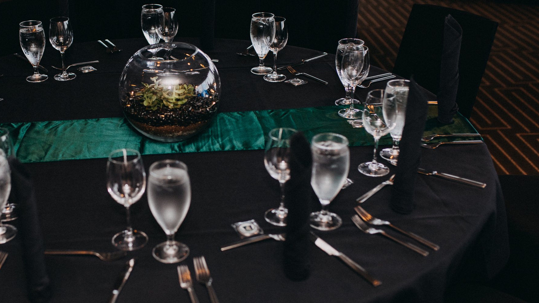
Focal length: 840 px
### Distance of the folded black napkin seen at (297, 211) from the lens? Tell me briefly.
Approximately 1.49 metres.

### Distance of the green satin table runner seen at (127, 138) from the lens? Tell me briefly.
Approximately 2.07 metres.

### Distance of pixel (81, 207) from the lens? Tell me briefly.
Approximately 1.77 metres.

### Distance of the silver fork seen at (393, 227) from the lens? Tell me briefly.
Approximately 1.65 metres.

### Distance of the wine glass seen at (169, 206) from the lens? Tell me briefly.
Approximately 1.52 metres.

